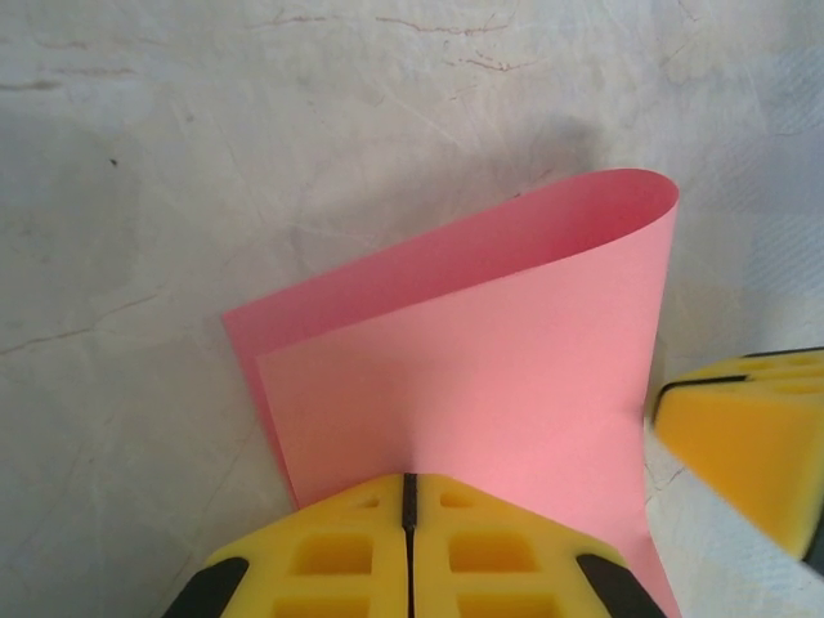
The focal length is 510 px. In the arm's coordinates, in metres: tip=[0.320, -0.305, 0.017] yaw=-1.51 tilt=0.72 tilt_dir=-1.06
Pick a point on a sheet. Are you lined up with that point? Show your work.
Sheet: pixel (489, 348)
Spot straight below the gripper: (402, 497)
Error right in the picture ≈ 0.019 m
Error up in the picture ≈ 0.026 m
Picture right, in the arm's axes = (cos(yaw), sin(yaw)) = (cos(-1.51), sin(-1.51)) = (0.061, -0.998)
Picture up, in the arm's axes = (-sin(yaw), cos(yaw)) = (0.998, 0.061)
Move = error right × picture right + error up × picture up = 0.019 × (0.061, -0.998) + 0.026 × (0.998, 0.061) = (0.027, -0.017) m
Goal = tip + move = (0.320, -0.305) + (0.027, -0.017) = (0.347, -0.322) m
Length of the move = √(0.027² + (-0.017)²) = 0.032 m
Lined up (within 0.02 m)? 0.032 ≥ 0.02, so no
